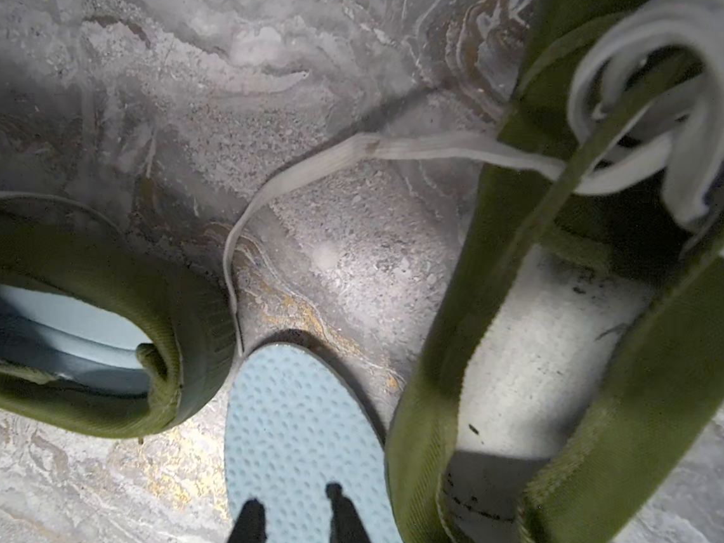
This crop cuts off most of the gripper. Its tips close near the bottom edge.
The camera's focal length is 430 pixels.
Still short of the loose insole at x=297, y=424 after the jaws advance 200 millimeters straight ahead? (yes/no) No.
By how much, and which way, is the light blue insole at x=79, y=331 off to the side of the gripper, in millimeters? Left by 101 millimeters.
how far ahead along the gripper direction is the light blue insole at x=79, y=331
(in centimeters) 10.0 centimeters.
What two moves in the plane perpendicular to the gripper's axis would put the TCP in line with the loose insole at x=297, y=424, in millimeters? Left by 3 millimeters and down by 55 millimeters.
